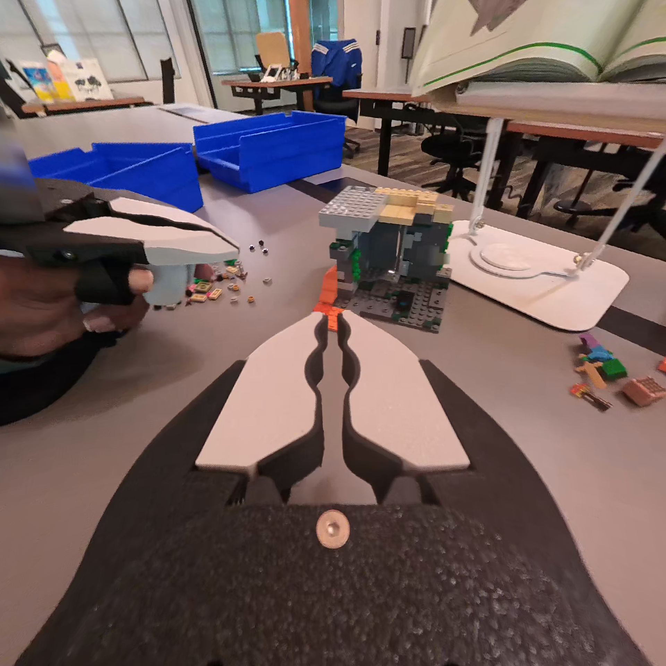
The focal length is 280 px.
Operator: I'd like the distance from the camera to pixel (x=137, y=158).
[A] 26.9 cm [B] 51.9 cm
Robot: [B] 51.9 cm
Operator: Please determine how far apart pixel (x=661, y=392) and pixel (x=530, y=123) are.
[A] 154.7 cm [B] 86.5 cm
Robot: [A] 154.7 cm
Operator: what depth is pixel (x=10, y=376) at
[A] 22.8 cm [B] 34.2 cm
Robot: [A] 22.8 cm
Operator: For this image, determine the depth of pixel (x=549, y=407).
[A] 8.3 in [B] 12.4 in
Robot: [A] 8.3 in
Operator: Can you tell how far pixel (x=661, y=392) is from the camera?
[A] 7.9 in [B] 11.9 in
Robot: [A] 7.9 in
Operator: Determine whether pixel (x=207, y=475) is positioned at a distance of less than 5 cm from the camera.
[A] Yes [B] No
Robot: [B] No
